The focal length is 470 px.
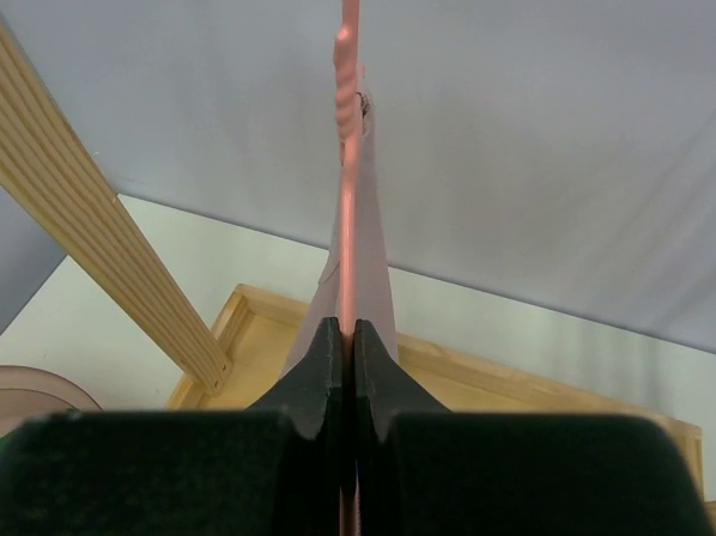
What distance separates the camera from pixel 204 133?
0.592m

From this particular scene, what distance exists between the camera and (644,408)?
0.576 m

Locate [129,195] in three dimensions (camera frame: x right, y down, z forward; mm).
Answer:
(-381, -121, 777)

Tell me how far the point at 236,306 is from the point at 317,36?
33.5cm

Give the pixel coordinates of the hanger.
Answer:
[347,157]

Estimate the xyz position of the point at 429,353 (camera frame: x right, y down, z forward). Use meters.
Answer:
(0.086, 0.103, 0.566)

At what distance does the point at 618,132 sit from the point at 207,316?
20.97 inches

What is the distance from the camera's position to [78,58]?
55.4 cm

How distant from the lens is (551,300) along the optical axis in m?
0.644

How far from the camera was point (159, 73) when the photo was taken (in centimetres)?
53.2

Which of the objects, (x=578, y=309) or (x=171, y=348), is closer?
(x=171, y=348)

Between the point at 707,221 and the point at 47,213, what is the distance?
22.02 inches

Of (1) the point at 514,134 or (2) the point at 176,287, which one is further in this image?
(1) the point at 514,134

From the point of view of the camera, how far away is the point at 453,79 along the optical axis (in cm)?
42.4

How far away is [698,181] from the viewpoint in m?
0.429

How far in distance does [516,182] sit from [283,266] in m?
0.356

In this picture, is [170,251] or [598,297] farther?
[170,251]

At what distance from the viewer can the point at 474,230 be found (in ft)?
1.893
